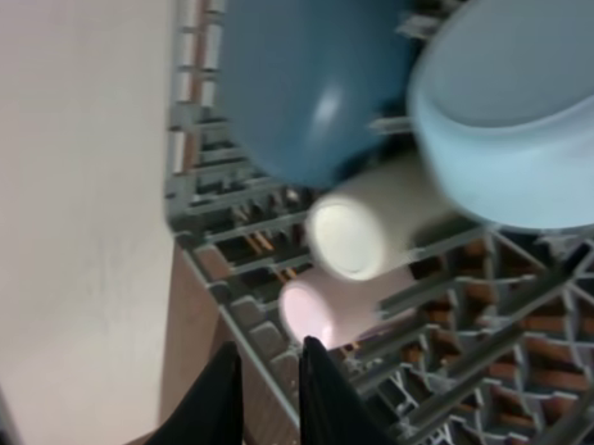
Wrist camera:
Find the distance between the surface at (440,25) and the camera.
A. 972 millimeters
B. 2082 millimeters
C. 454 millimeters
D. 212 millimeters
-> D
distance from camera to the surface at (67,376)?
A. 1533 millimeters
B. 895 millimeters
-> B
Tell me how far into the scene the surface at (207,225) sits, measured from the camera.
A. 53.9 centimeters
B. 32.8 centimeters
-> A
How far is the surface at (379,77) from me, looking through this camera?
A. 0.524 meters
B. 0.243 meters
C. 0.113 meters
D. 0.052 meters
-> B
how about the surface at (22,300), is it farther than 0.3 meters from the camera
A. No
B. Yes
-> B
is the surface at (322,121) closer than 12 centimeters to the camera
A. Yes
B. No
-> B
